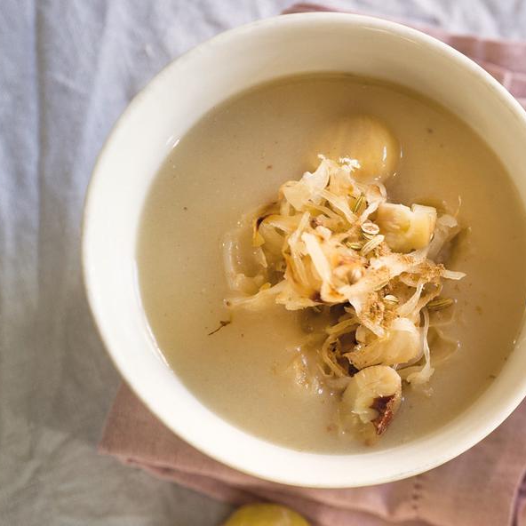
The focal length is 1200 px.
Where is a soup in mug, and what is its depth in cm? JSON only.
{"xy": [334, 263], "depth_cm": 27.9}
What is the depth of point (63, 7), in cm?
37.4
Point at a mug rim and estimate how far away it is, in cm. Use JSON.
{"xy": [422, 41], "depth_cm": 29.3}
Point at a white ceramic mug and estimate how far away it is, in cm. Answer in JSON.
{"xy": [398, 67], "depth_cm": 30.3}
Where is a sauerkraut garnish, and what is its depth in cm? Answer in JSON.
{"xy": [351, 283], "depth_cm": 27.9}
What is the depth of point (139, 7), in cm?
37.8
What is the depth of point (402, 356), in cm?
29.2
